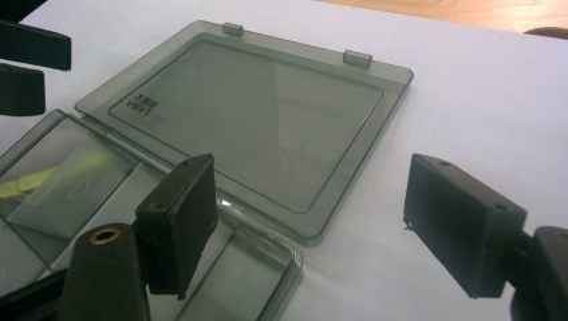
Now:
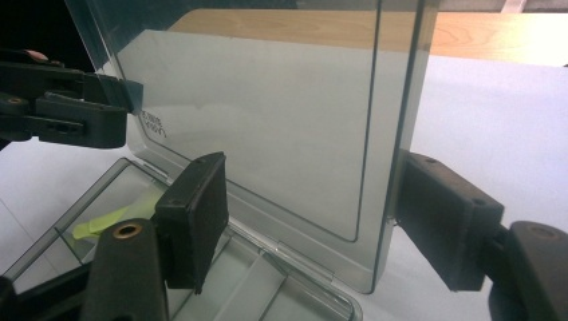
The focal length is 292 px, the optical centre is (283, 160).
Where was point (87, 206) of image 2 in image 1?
[15, 163]
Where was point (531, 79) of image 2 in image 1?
[490, 44]
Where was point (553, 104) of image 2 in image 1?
[507, 70]
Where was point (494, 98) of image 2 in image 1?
[454, 61]
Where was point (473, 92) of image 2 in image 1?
[434, 55]
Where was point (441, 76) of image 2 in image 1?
[405, 37]
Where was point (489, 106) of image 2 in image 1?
[448, 69]
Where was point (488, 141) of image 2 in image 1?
[443, 104]
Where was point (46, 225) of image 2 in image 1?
out of view
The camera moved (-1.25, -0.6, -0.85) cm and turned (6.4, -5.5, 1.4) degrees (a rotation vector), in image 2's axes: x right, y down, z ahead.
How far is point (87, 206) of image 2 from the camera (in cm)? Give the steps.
In image 1: (15, 163)
Lens distortion: small
With the camera's turn undone = (15, 163) rotated by (-6.4, 5.5, -1.4) degrees = (61, 200)
Parallax in x = 61 − 87 = -26 px
Pixels from centre = 61 − 283 = -222 px
Depth = (focal length × move right − pixels from centre × move ahead) / parallax = (292 × (-1.25) − (-222) × (-0.85)) / (-26) = (-365 − 188.7) / (-26) = -553.7 / (-26) = 21.3 cm
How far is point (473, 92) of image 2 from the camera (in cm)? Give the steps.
In image 1: (434, 55)
Lens distortion: small
With the camera's turn undone = (434, 55) rotated by (-6.4, 5.5, -1.4) degrees = (463, 82)
Parallax in x = 463 − 473 = -10 px
Pixels from centre = 463 − 283 = 180 px
Depth = (focal length × move right − pixels from centre × move ahead) / parallax = (292 × (-1.25) − 180 × (-0.85)) / (-10) = (-365 − (-153)) / (-10) = -212 / (-10) = 21.2 cm
